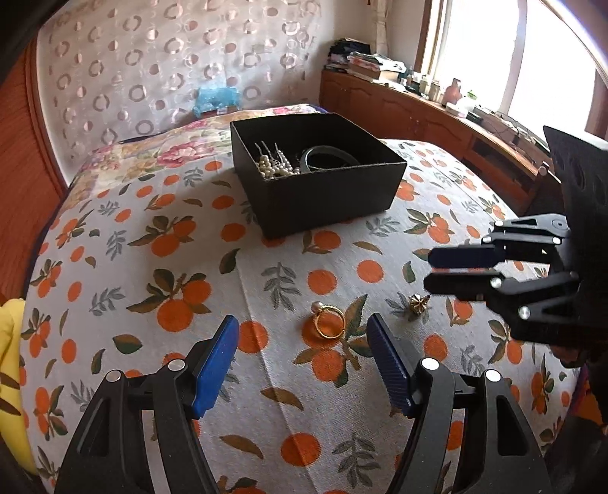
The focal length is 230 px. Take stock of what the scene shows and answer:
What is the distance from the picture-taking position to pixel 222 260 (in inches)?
6.56

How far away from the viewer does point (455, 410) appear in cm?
10.7

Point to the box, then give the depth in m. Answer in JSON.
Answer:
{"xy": [319, 198], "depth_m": 0.166}

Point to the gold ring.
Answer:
(330,322)

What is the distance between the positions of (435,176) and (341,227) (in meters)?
0.206

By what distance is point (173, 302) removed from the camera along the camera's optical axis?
0.465 ft

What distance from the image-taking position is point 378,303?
156 mm

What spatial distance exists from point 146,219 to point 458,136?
141.8 cm

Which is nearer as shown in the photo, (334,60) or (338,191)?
(338,191)

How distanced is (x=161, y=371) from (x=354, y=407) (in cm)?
10.3

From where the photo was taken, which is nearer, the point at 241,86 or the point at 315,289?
the point at 315,289

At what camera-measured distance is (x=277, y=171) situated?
178 mm

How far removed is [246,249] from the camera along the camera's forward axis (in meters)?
0.175

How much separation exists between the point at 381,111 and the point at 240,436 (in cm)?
179.5

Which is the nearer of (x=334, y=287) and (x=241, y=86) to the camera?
(x=334, y=287)

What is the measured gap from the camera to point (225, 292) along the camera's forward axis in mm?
152

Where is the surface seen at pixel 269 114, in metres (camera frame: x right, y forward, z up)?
(-0.192, 1.130, 0.816)

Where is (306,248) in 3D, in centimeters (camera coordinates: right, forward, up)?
(0.2, 18.1, 0.8)

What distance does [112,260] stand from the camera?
15.5 centimetres
